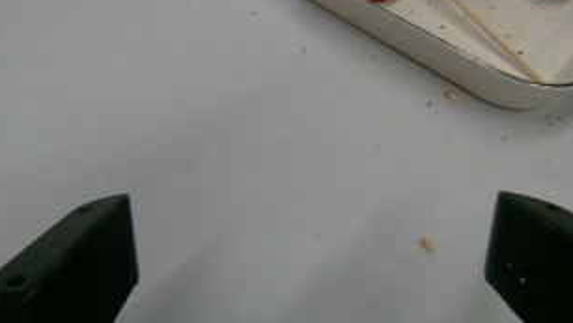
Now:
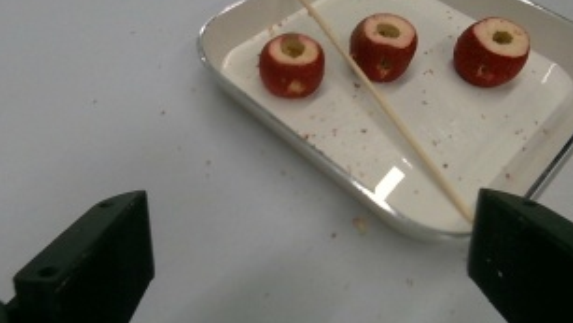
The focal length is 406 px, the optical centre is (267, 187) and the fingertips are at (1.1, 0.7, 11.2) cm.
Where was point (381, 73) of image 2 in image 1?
out of view
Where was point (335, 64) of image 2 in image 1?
out of view
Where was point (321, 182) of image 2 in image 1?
[410, 65]
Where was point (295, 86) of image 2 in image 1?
out of view
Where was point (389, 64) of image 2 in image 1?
out of view
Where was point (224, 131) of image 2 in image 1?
[314, 27]
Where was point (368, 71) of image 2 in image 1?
out of view
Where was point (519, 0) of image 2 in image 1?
out of view
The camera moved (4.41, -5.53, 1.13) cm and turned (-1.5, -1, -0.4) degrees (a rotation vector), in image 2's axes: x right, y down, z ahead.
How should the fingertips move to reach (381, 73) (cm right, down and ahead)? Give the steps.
In image 1: out of view, so can't triangulate
Depth ≈ 18.2 cm
Right of the camera = (x − centre x) × depth / focal length = (381 − 267) × 18.2 / 406 = 5.1 cm
Down from the camera = (y − centre y) × depth / focal length = (73 − 187) × 18.2 / 406 = -5.1 cm
Offset = (right, down, depth) − fingertips = (5.1, -5.1, 18.2) − (1.1, 0.7, 11.2) = (4.0, -5.8, 7.0) cm
Between the fingers? no
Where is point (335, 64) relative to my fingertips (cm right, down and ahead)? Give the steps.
In image 1: out of view, so can't triangulate
Depth ≈ 19.5 cm
Right of the camera = (x − centre x) × depth / focal length = (335 − 267) × 19.5 / 406 = 3.3 cm
Down from the camera = (y − centre y) × depth / focal length = (64 − 187) × 19.5 / 406 = -5.9 cm
Offset = (right, down, depth) − fingertips = (3.3, -5.9, 19.5) − (1.1, 0.7, 11.2) = (2.2, -6.6, 8.3) cm
Between the fingers? no
